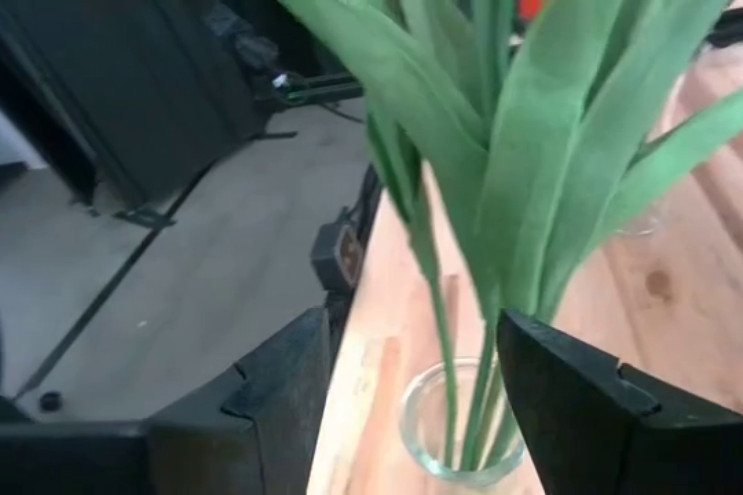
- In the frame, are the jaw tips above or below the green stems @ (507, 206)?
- Below
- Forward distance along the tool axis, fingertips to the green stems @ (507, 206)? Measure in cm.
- 2.9 cm
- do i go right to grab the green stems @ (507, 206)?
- Yes
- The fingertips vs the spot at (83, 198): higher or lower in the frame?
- Lower
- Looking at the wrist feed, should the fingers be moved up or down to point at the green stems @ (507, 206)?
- Up
